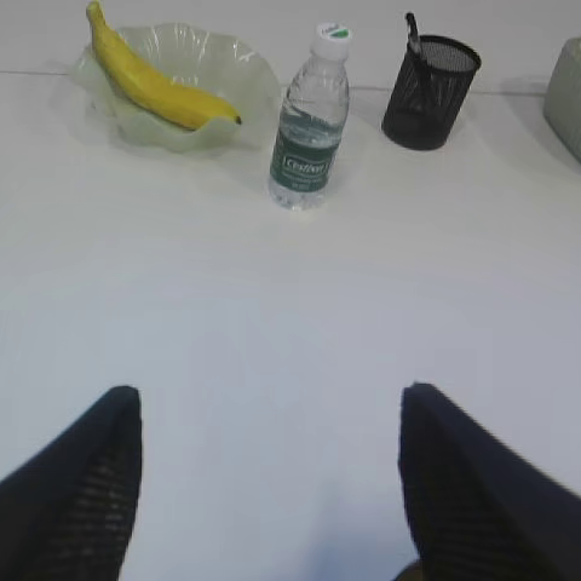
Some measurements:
After img = np.flipud(img), which side of the bottle at pixel x=315, y=108 is the banana at pixel x=189, y=108 on, left or right?
Left
Counting pixel columns from the left edge, does the bottle at pixel x=315, y=108 sit in a higher-numbered column than the banana at pixel x=189, y=108?
Yes
